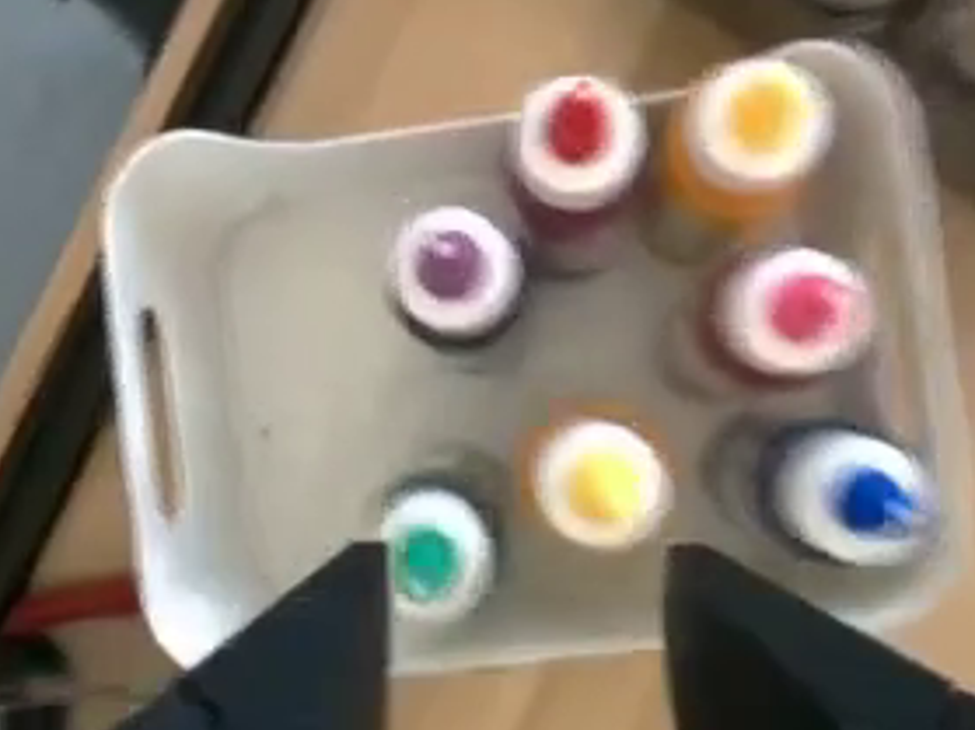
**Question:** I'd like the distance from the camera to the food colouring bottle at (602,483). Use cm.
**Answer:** It's roughly 23.8cm from the lens.

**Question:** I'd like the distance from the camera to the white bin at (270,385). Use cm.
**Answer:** It's roughly 34.8cm from the lens.

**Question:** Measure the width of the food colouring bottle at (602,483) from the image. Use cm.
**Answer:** It measures about 3.2cm.

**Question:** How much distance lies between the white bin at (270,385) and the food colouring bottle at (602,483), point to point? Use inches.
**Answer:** Looks like 5.5in.

